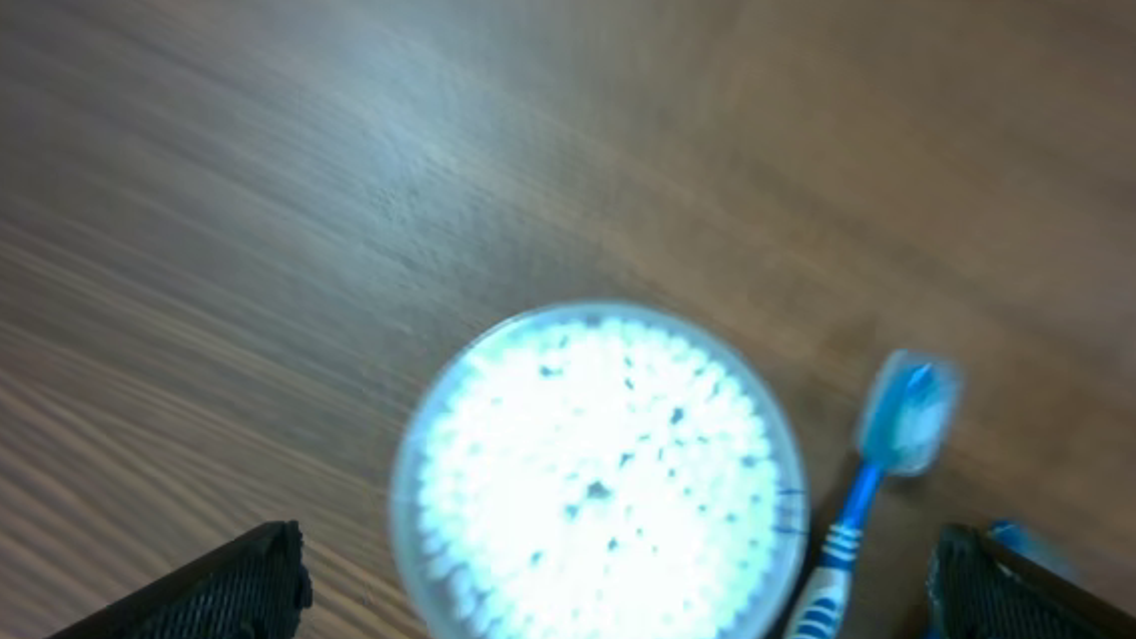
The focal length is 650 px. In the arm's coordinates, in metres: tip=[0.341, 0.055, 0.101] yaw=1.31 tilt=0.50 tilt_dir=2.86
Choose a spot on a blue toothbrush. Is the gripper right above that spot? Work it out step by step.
Blue toothbrush: at (906, 417)
Going straight down, the gripper lands at: (613, 501)
Offset right in the picture ≈ 0.086 m
Offset up in the picture ≈ 0.012 m
Picture right, in the arm's axes = (cos(yaw), sin(yaw)) = (cos(1.31), sin(1.31)) = (0.258, 0.966)
Picture up, in the arm's axes = (-sin(yaw), cos(yaw)) = (-0.966, 0.258)
Move = offset right × picture right + offset up × picture up = 0.086 × (0.258, 0.966) + 0.012 × (-0.966, 0.258) = (0.011, 0.086) m
Target = tip + move = (0.341, 0.055) + (0.011, 0.086) = (0.352, 0.141) m
Length of the move = √(0.011² + 0.086²) = 0.087 m
Lined up (within 0.02 m)? 0.087 ≥ 0.02, so no
